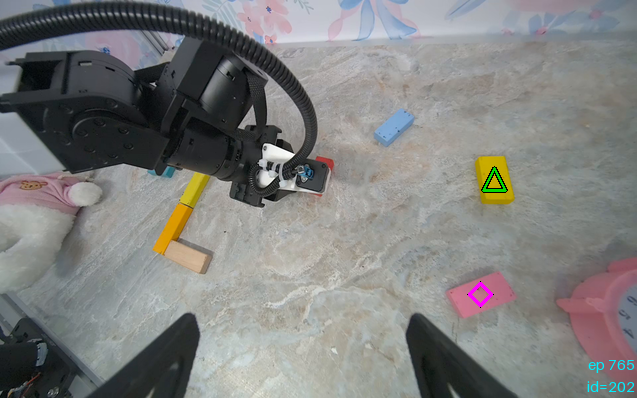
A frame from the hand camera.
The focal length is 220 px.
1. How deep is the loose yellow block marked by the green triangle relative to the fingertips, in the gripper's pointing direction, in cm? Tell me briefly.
Something like 21.6 centimeters.
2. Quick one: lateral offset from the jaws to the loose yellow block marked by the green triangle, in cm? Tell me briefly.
25.1 centimeters to the right.
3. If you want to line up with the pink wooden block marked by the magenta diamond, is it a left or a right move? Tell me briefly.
Right, judging by the image.
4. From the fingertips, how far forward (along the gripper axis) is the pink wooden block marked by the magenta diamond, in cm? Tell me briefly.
12.2 centimeters forward.
